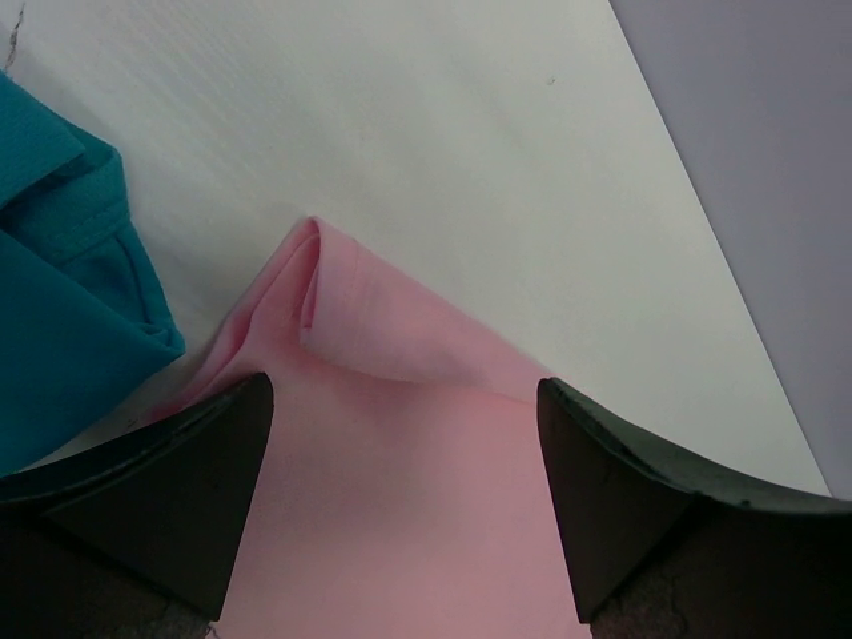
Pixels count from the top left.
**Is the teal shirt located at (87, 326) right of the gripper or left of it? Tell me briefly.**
From what I can see, left.

